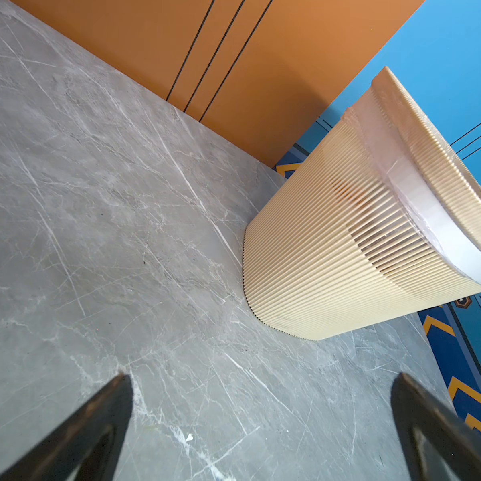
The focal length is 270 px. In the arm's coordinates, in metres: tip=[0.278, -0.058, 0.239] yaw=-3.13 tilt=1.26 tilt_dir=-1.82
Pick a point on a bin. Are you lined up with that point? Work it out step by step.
Bin: pixel (380, 236)
Spot straight below the gripper: (93, 448)
Gap right in the picture ≈ 0.143 m
Gap up in the picture ≈ 0.140 m
Picture right, in the arm's axes = (cos(yaw), sin(yaw)) = (cos(-3.13), sin(-3.13)) = (-1.000, -0.012)
Picture up, in the arm's axes = (-sin(yaw), cos(yaw)) = (0.012, -1.000)
Move = gap right · picture right + gap up · picture up = 0.143 · (-1.000, -0.012) + 0.140 · (0.012, -1.000) = (-0.141, -0.142) m
Target = tip + move = (0.278, -0.058) + (-0.141, -0.142) = (0.137, -0.200) m
Length of the move = √((-0.141)² + (-0.142)²) = 0.200 m
Lined up (within 0.02 m)? 0.200 ≥ 0.02, so no
